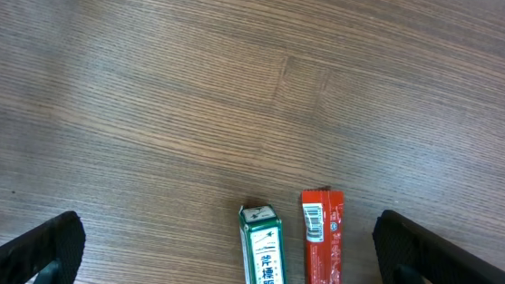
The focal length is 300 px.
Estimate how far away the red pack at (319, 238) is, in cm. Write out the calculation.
Actual span ≈ 3.0 cm
Edges: (306, 238), (341, 238)
Span in pixels = 341 − 306 = 35 px
Distance from the camera = focal length × actual span / span in pixels = 300 × 3.0 / 35 = 25.7 cm
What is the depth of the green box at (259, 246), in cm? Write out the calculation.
Actual span ≈ 3.1 cm
Edges: (242, 248), (282, 244)
Span in pixels = √((282 − 242)² + (248 − 244)²) = 40 px
Distance from the camera = focal length × actual span / span in pixels = 300 × 3.1 / 40 = 23.2 cm
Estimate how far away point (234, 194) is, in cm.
24.5
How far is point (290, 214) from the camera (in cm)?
25.3
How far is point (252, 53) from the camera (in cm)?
23.4
